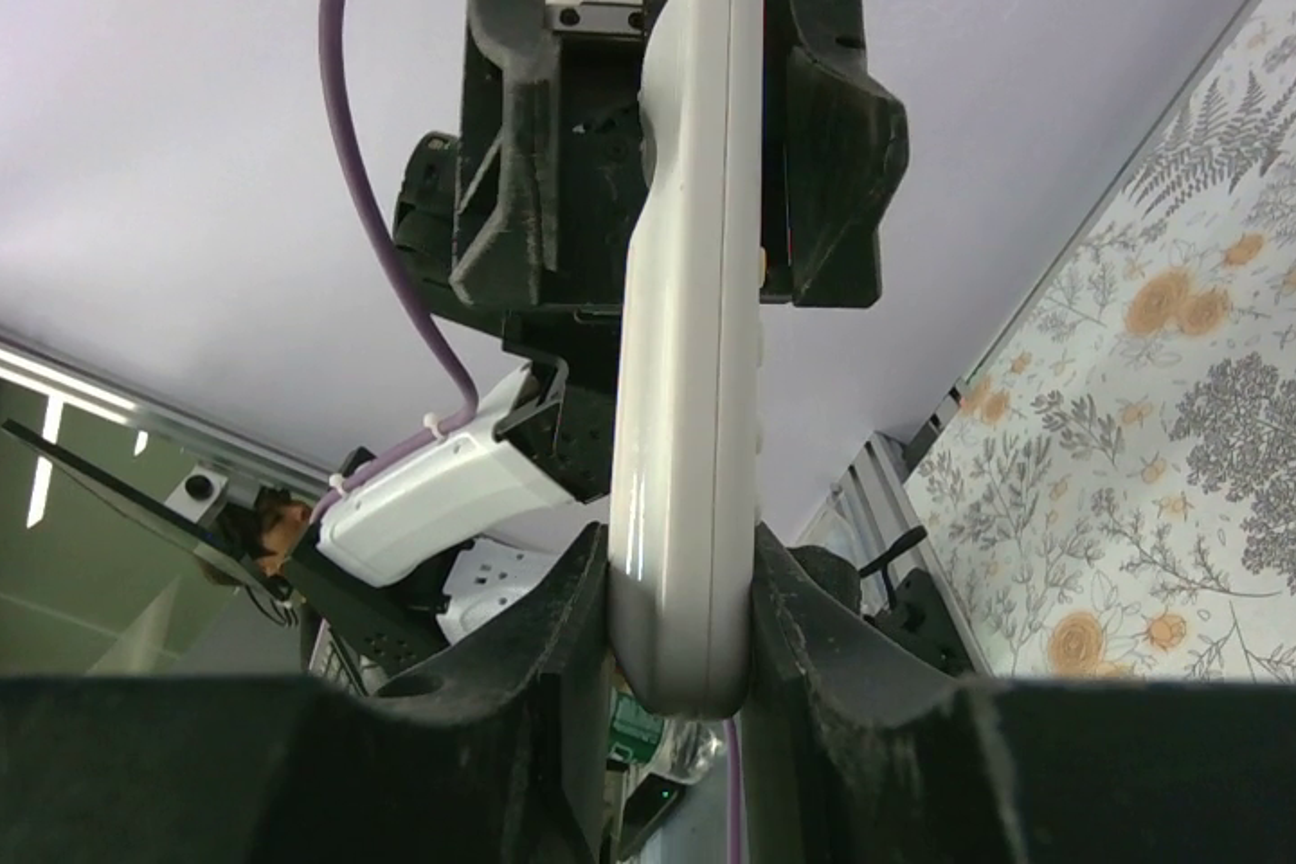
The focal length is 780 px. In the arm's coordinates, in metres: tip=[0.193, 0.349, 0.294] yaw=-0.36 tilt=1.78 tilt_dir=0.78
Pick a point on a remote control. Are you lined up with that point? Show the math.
Remote control: pixel (688, 360)
Spot straight below the gripper: right of the picture
Gap right in the picture: about 0.037 m, after correcting for the viewing angle (in raw pixels, the point is left of the landing spot)
Gap up in the picture: about -0.018 m
Picture right, in the arm's axes = (cos(yaw), sin(yaw)) = (cos(-0.36), sin(-0.36)) = (0.936, -0.352)
Picture up, in the arm's axes = (-sin(yaw), cos(yaw)) = (0.352, 0.936)
Move = gap right * picture right + gap up * picture up = 0.037 * (0.936, -0.352) + (-0.018) * (0.352, 0.936) = (0.028, -0.030) m
Target = tip + move = (0.193, 0.349) + (0.028, -0.030) = (0.221, 0.319) m
Length of the move = sqrt(0.028^2 + (-0.030)^2) = 0.041 m
Lined up (within 0.02 m)? 0.041 >= 0.02, so no
